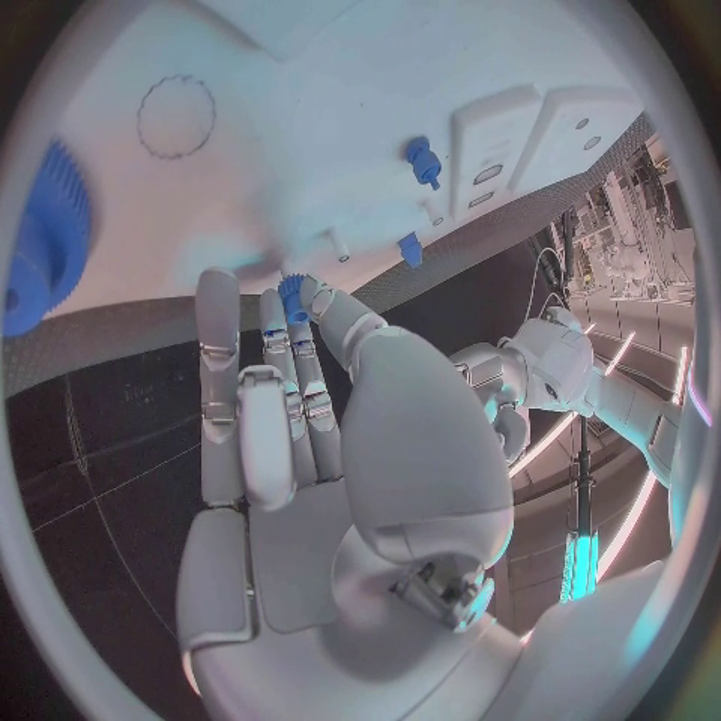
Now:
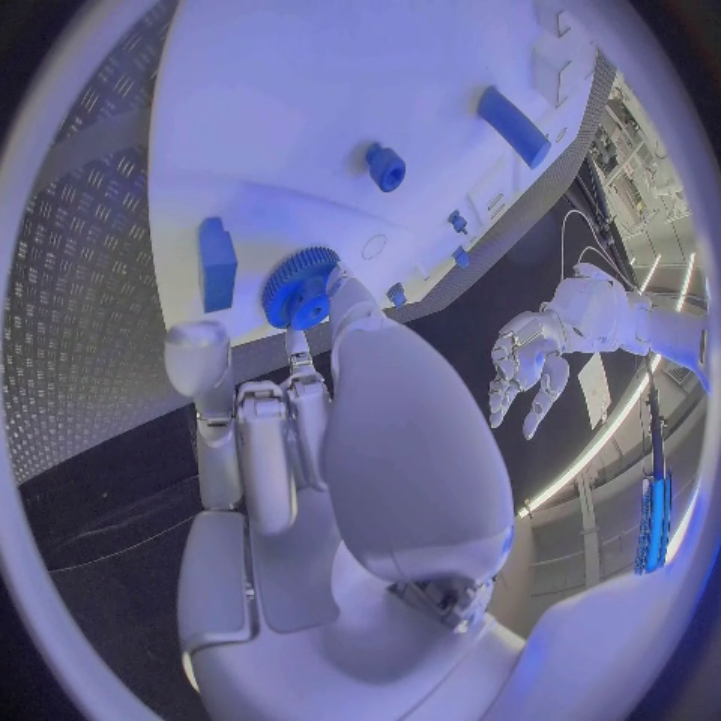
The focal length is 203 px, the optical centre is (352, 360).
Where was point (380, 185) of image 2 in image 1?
moved
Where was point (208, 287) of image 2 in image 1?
moved
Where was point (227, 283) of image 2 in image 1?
moved
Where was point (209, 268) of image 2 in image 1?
moved
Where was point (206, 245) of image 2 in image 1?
moved
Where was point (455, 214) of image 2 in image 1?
[423, 143]
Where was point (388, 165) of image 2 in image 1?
moved
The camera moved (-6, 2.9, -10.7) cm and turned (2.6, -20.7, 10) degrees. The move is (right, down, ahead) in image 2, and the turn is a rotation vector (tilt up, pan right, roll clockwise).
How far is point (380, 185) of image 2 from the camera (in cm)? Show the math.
Same point in image 1: it moved, so can't triangulate
Depth ≈ 6.8 cm
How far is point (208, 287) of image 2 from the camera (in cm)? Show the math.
Same point in image 1: it moved, so can't triangulate
Depth ≈ 6.2 cm
